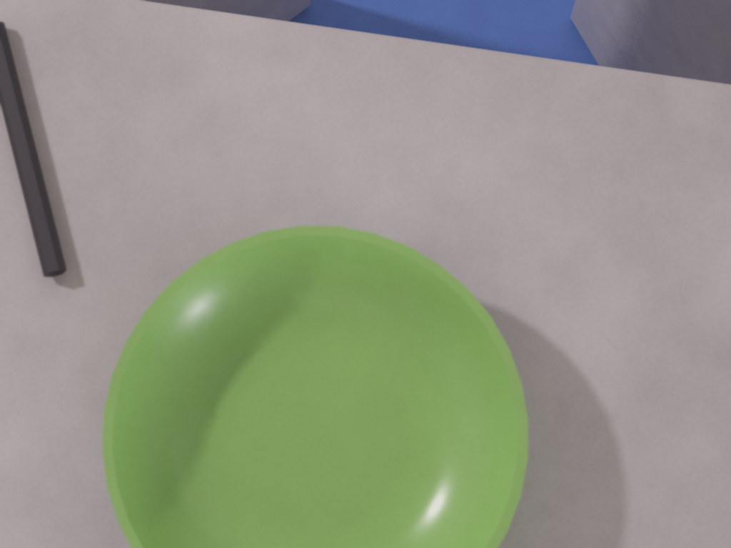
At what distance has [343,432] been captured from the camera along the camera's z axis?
50.5 cm

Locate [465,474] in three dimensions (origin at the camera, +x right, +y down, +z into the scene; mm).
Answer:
(30, 60, 496)

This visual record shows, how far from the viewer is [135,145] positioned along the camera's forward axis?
0.53 m

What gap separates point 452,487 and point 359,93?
127 mm

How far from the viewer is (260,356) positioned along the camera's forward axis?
0.51 meters

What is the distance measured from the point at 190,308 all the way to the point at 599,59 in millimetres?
612

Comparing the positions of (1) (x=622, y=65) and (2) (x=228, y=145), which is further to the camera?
(1) (x=622, y=65)

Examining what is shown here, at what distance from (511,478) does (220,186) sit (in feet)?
0.42

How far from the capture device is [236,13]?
3.265 ft

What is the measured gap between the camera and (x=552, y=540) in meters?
0.50

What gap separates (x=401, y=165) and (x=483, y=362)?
7.0 centimetres

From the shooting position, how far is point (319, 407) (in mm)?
506

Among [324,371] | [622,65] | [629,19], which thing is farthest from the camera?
[622,65]

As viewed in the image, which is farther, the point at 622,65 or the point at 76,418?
the point at 622,65

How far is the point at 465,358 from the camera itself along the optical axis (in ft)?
1.63

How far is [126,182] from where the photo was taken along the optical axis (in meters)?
0.52

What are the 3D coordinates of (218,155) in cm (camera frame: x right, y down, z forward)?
(-4.6, -3.7, 52.3)

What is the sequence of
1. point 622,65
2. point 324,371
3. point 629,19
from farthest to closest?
point 622,65
point 629,19
point 324,371

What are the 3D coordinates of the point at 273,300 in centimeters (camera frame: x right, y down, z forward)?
(-2.8, 0.8, 50.7)

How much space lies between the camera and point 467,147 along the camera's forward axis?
52.2cm

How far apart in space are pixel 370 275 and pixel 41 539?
0.13 meters

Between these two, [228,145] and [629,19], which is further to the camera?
[629,19]

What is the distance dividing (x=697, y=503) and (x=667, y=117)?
12.0 centimetres
